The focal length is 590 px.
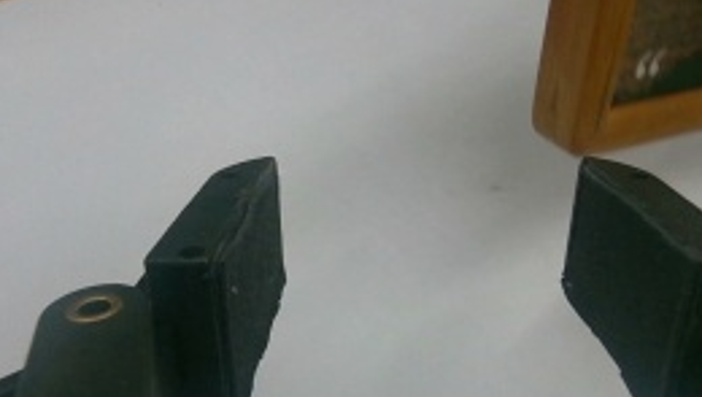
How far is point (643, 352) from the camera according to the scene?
0.083m

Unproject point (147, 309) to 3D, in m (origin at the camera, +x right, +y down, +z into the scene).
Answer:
(-0.026, 0.014, 0.077)

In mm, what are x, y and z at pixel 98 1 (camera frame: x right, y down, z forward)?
(-152, -119, 371)

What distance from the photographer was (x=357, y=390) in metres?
0.179

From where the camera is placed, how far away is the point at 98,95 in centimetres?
29.5

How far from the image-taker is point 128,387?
0.064m

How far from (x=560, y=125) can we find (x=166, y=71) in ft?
0.679

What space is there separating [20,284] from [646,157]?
0.264 meters

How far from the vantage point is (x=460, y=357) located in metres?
0.188

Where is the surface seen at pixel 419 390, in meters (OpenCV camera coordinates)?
(0.022, 0.060, 0.179)

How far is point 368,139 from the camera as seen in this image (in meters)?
0.273

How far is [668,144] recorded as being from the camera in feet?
0.898

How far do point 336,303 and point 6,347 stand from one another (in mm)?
105

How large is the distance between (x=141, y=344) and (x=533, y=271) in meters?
0.172

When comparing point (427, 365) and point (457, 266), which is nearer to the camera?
point (427, 365)

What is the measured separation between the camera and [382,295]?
20.7cm

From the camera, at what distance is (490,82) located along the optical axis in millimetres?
309

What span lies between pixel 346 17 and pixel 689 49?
215 millimetres

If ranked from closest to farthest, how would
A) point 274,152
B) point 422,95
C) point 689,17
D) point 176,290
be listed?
point 176,290 < point 689,17 < point 274,152 < point 422,95

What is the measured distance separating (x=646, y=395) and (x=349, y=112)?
0.222 meters

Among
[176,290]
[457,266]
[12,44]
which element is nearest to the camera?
[176,290]

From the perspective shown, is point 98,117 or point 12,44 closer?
point 98,117

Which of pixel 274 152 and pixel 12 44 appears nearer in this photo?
pixel 274 152
